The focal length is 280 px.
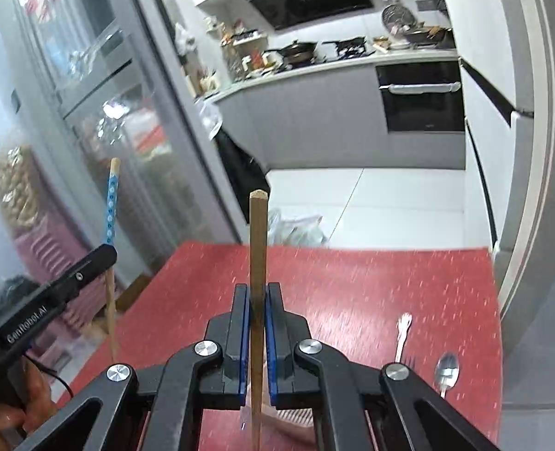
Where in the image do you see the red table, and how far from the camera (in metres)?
(353, 275), 0.503 metres

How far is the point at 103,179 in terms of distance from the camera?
95.4 centimetres

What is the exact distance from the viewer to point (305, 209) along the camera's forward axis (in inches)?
70.32

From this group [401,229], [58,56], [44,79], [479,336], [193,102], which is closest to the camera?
[479,336]

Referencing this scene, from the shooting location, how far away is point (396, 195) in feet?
5.279

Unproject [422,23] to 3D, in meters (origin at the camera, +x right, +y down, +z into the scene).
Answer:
(0.953, -1.261, 1.280)

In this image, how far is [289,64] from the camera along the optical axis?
190.4 cm

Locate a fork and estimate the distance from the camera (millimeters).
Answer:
(402,333), 368 millimeters

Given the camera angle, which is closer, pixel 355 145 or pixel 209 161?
pixel 209 161

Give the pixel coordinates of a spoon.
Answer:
(447, 370)

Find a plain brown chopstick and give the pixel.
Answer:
(257, 247)

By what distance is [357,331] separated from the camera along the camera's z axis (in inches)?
15.84

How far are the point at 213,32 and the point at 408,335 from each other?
2.512 m

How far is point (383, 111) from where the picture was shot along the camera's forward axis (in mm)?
1625

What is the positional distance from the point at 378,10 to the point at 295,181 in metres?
1.507

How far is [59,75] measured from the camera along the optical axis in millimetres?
665

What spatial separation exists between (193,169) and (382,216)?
3.878 feet

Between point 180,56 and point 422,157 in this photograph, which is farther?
point 180,56

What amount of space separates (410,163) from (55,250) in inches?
87.32

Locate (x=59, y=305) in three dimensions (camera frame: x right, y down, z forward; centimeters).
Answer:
(-13.2, 5.0, 13.1)

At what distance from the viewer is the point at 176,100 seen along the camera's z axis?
1.702 ft
